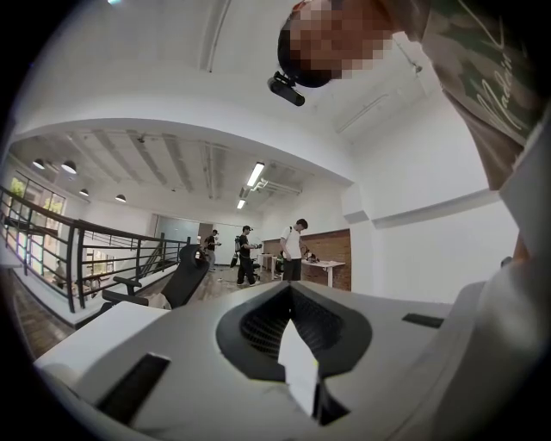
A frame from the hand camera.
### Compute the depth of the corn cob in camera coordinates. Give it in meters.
No corn cob in view, so I can't say.

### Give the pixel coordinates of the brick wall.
(x=334, y=248)

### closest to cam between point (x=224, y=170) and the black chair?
the black chair

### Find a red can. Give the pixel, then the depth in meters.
The camera can't see the red can from here.

